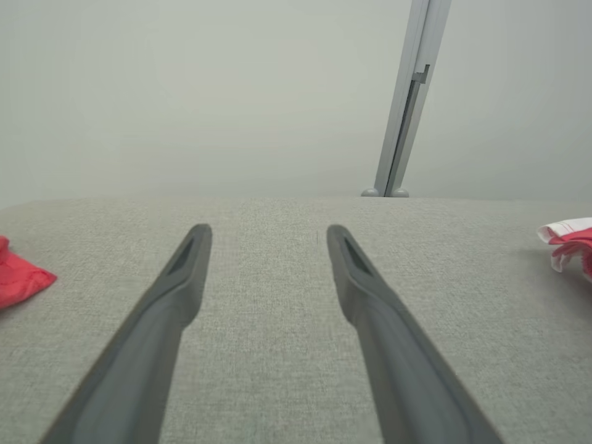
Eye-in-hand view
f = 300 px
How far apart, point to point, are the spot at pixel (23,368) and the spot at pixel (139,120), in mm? 532 mm or so.
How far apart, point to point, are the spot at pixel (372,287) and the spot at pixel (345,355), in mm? 129 mm or so.
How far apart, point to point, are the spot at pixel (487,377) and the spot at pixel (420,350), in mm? 162 mm or so.
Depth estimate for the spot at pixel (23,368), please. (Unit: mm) I'd estimate 169 mm.
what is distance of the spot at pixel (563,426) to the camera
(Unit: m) It's about 0.163 m away.
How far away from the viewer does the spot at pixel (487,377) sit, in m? I'd say 0.184 m.
